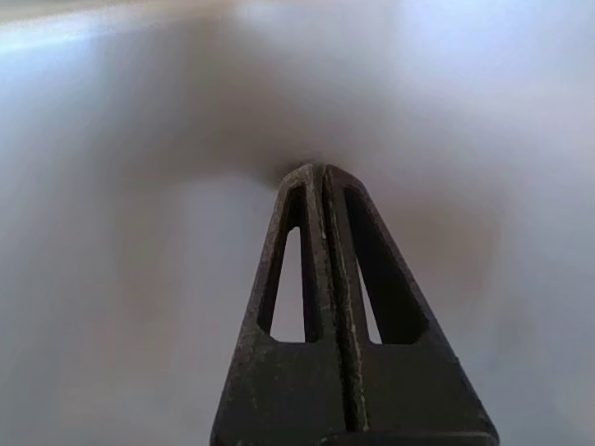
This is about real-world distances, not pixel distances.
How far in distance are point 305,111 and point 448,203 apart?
72 millimetres

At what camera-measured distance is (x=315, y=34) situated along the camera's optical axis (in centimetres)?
17.0

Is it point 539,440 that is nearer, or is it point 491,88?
point 491,88

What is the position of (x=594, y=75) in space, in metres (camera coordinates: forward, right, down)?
(0.189, 0.105, -0.052)

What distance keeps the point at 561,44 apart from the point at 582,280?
112 millimetres

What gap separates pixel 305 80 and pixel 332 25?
0.020 metres

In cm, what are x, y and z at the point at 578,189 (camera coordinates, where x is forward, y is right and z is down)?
(21.6, 11.2, -1.4)

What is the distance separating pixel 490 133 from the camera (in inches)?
7.83

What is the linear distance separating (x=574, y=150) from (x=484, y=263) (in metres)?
0.059

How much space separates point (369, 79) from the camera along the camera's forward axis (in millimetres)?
180

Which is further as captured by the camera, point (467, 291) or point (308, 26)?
point (467, 291)

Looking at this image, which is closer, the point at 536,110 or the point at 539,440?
the point at 536,110

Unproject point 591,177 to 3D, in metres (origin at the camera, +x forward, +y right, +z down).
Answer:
(0.213, 0.115, -0.018)

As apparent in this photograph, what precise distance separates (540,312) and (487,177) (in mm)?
82

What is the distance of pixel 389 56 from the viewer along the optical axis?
17.7 cm

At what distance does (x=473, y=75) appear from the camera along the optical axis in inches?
7.28

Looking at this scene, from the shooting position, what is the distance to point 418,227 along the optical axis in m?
0.217

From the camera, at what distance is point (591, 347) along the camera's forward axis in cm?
26.7

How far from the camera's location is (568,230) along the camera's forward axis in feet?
0.745

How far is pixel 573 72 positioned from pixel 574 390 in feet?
0.572

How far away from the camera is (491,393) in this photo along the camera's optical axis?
27.6 centimetres
